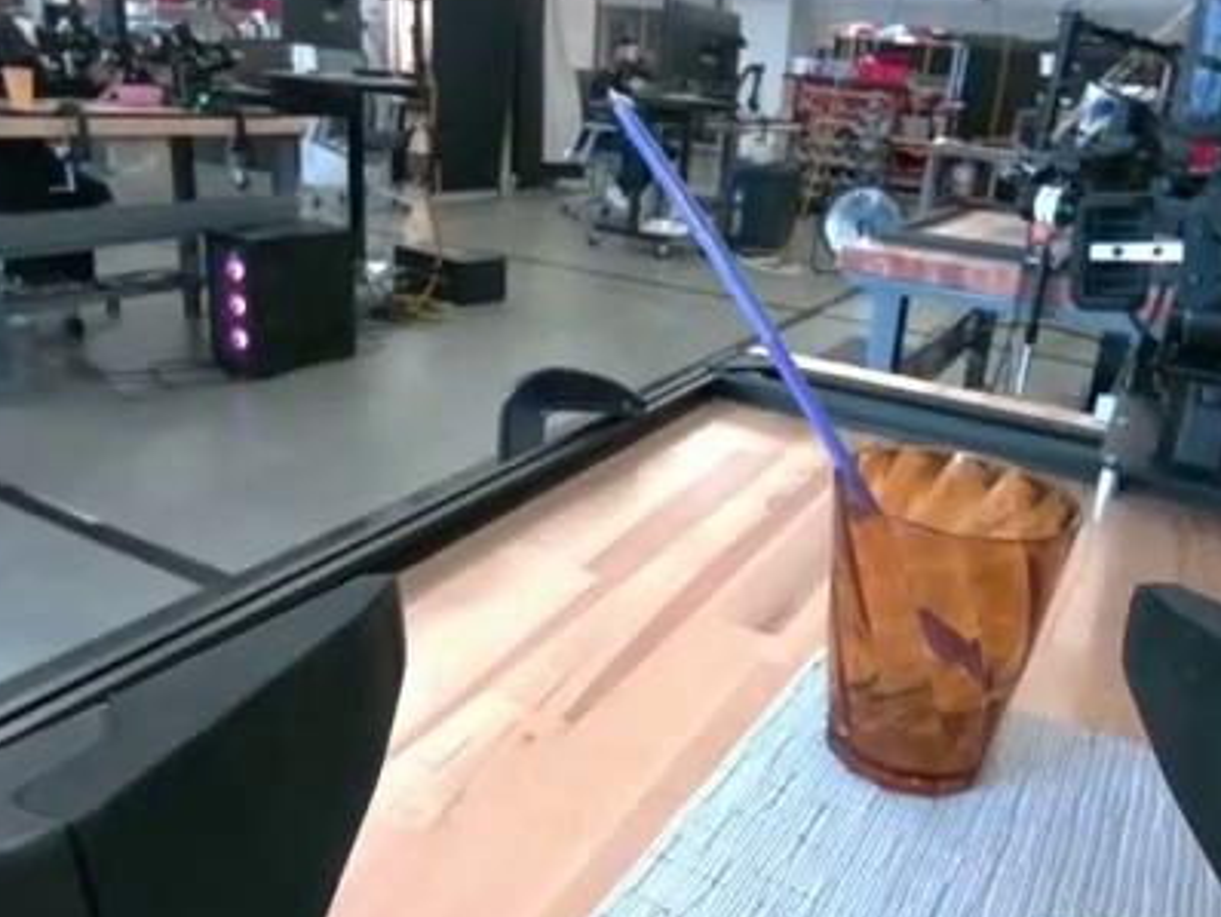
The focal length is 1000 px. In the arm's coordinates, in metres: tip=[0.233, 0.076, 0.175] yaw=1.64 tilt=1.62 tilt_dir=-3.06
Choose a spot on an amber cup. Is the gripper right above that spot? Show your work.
Amber cup: at (949, 559)
Going straight down, the gripper lands: below the picture
Gap right in the picture ≈ 0.083 m
Gap up in the picture ≈ 0.215 m
Picture right, in the arm's axes = (cos(yaw), sin(yaw)) = (cos(1.64), sin(1.64)) = (-0.069, 0.998)
Picture up, in the arm's axes = (-sin(yaw), cos(yaw)) = (-0.998, -0.069)
Move = gap right · picture right + gap up · picture up = 0.083 · (-0.069, 0.998) + 0.215 · (-0.998, -0.069) = (-0.220, 0.068) m
Target = tip + move = (0.233, 0.076) + (-0.220, 0.068) = (0.013, 0.144) m
Length of the move = √((-0.220)² + 0.068²) = 0.230 m
Lined up (within 0.02 m)? 0.230 ≥ 0.02, so no
